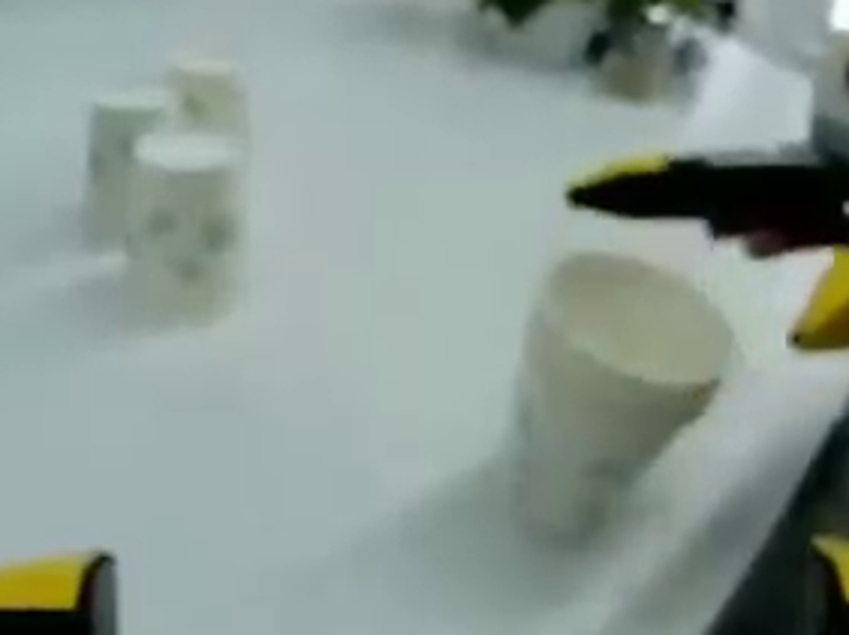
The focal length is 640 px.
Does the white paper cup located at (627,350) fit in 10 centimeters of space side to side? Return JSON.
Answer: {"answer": true}
